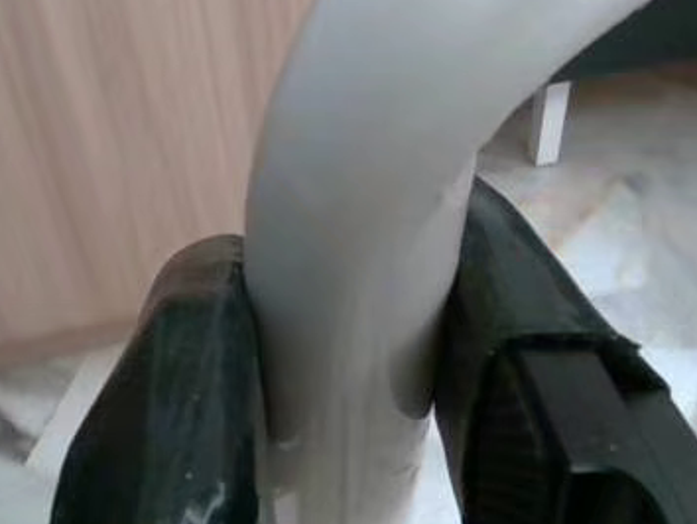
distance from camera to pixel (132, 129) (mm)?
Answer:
826 mm
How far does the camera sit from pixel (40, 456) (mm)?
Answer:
944 mm
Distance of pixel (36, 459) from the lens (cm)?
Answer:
93.9 cm
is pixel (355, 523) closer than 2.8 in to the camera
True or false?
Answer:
false
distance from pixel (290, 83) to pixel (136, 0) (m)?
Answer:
0.738 m
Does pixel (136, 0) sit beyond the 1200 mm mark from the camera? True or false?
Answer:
false
